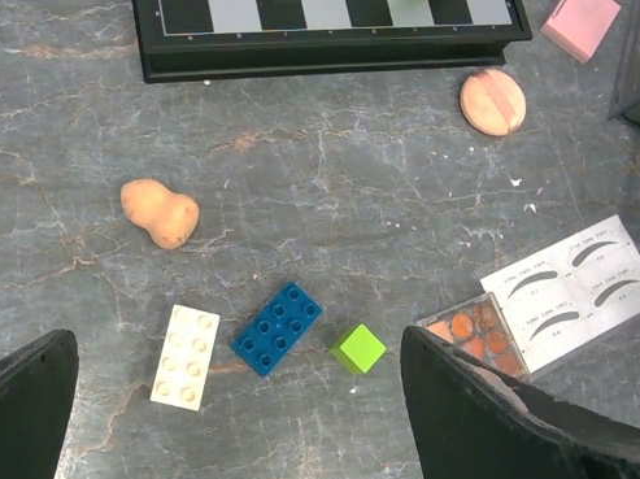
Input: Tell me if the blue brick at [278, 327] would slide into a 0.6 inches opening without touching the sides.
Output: No.
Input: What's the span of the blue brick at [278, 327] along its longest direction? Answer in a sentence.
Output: My estimate is 2.5 inches.
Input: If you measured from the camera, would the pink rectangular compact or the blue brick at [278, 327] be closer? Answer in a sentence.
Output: I'd say the blue brick.
